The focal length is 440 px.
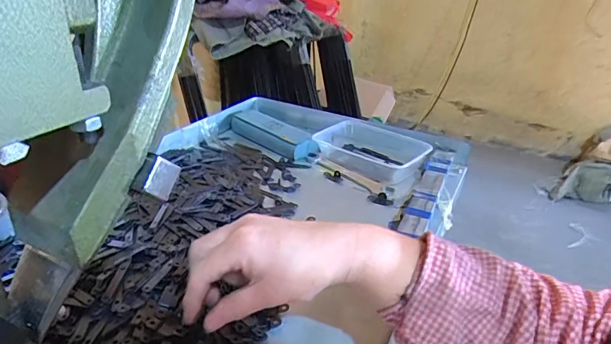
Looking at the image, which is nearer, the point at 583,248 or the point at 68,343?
the point at 68,343

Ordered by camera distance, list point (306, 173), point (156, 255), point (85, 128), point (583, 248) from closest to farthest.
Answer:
point (85, 128) < point (156, 255) < point (306, 173) < point (583, 248)

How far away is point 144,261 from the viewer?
430 mm

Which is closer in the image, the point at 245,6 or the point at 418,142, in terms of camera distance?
the point at 418,142

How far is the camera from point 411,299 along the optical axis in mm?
317

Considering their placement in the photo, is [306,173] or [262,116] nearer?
[306,173]

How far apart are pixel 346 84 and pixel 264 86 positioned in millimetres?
422

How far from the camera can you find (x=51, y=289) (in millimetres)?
229

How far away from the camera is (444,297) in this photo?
1.028ft

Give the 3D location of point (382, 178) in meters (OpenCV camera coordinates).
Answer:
(0.111, 0.010, 0.633)

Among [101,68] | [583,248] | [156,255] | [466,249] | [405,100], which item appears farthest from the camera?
[405,100]

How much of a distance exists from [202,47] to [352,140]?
2.994ft

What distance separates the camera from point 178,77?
5.001ft

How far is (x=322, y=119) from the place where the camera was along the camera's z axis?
800 mm

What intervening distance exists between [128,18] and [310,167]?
1.517 feet

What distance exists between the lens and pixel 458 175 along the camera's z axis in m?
0.667

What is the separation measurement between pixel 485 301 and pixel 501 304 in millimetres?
17

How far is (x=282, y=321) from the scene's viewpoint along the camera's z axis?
39.1 centimetres

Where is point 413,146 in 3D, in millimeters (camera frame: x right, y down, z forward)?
(171, -40, 703)

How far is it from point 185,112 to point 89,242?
1.501m

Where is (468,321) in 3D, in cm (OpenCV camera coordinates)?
(11.8, 10.9, 32.0)

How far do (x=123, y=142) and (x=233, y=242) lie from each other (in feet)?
0.417

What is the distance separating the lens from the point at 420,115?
2813 mm
